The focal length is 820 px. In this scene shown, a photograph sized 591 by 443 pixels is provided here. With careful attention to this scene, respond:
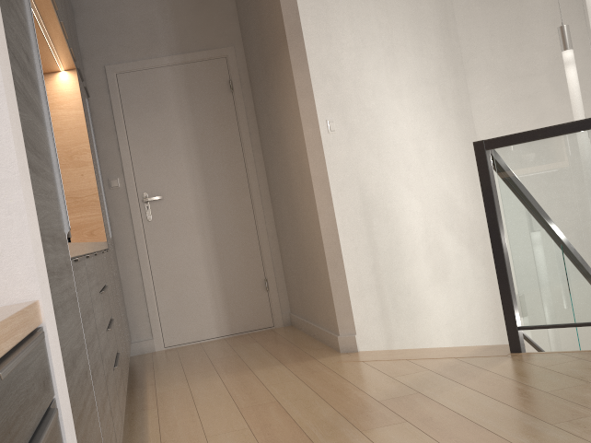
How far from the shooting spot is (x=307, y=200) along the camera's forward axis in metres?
4.86

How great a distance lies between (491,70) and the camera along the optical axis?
6474 millimetres

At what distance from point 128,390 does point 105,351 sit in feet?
5.77

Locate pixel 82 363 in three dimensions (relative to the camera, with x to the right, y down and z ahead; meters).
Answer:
(-0.52, 0.35, 1.96)

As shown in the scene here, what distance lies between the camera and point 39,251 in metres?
1.48

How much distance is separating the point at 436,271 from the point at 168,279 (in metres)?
1.93

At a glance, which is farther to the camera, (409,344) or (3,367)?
(409,344)

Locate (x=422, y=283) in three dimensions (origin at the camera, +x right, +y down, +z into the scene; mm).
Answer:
(816, 397, 5337)

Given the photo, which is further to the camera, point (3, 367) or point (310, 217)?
point (310, 217)

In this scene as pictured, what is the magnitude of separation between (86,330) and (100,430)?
0.28m

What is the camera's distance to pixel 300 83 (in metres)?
4.61

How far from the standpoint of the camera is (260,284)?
240 inches

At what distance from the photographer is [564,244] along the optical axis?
3.74 metres

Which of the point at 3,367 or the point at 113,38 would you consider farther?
the point at 113,38

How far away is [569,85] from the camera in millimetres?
4693

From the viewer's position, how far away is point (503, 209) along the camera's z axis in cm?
401

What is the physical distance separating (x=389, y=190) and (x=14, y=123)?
3.86m

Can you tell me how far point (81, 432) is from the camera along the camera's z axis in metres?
1.68

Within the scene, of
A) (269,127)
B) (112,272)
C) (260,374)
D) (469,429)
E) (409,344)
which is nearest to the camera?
(469,429)

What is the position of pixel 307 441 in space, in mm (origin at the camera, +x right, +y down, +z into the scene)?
(44, 794, 2961)

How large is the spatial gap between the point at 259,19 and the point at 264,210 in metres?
1.46

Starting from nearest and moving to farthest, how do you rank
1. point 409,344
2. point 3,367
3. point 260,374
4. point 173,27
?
point 3,367
point 260,374
point 409,344
point 173,27

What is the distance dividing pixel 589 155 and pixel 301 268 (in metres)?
2.23
